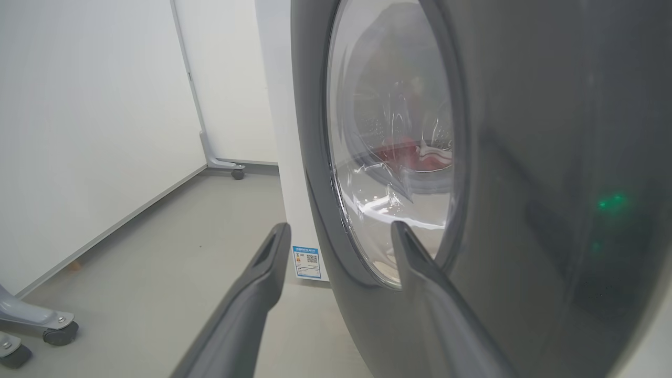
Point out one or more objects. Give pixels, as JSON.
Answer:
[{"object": "white wall", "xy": [78, 132]}]

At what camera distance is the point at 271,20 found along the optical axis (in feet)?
1.22

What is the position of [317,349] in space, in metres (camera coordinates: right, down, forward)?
(-0.039, 0.291, 0.497)

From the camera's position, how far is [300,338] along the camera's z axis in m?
0.51

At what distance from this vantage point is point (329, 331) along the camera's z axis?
0.53 m

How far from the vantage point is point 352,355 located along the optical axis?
0.49 meters

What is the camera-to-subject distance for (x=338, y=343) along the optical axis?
1.682 feet

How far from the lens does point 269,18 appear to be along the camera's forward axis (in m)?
0.37

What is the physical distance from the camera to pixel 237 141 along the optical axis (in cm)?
113.4

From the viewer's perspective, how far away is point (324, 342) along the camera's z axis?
1.674 ft

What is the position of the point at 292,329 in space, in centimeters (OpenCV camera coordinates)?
(-9.2, 26.4, 52.4)
